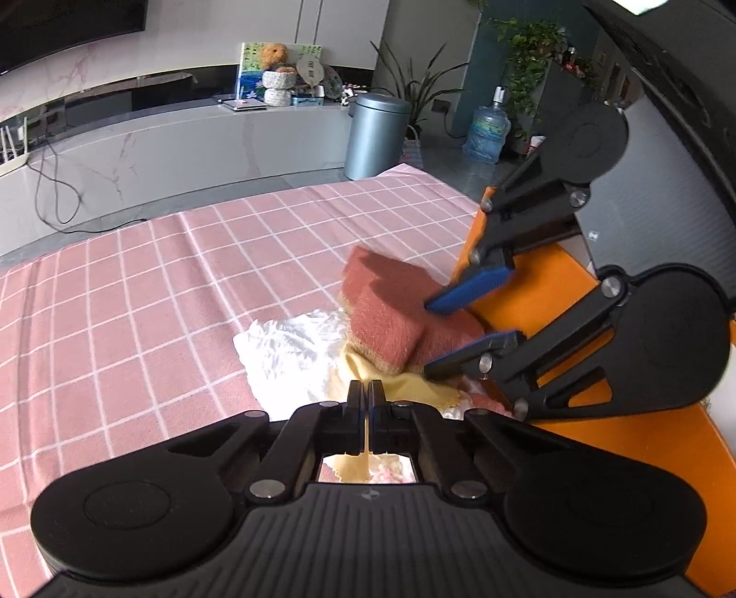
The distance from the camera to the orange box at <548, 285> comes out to 16.6 cm.
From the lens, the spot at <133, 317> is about 21.9 cm away.
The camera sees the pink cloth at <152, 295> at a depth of 24.0 cm.
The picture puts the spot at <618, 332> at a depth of 8.9 cm.
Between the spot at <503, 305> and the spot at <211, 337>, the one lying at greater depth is the spot at <211, 337>.
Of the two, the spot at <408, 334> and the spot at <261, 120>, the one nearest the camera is the spot at <408, 334>.
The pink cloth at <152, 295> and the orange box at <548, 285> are 28.2 cm apart.
